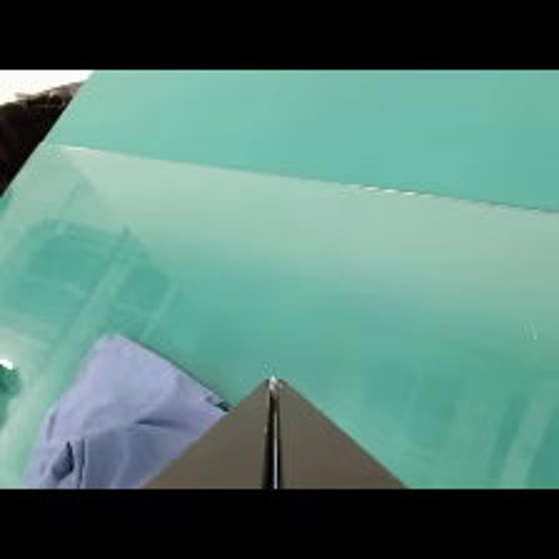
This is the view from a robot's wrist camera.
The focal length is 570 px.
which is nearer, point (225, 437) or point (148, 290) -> point (225, 437)
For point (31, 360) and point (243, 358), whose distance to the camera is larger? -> point (31, 360)
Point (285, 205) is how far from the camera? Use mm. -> 730
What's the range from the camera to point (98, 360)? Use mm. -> 709
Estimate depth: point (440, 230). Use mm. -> 637
